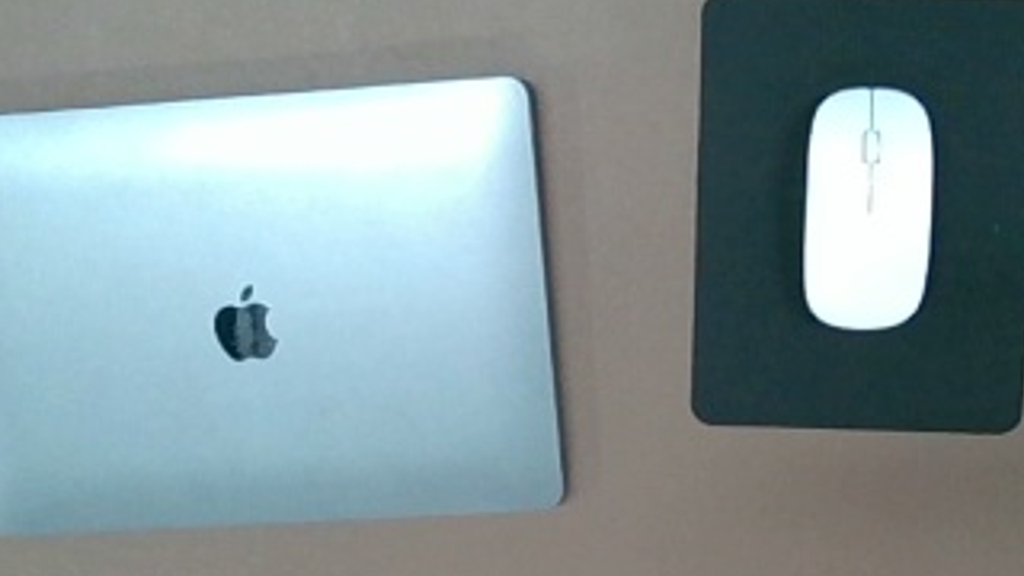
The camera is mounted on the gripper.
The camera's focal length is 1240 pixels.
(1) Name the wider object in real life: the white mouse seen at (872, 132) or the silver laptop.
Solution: the silver laptop
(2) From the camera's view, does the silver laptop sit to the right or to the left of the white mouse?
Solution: left
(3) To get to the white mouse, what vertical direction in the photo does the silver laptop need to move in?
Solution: up
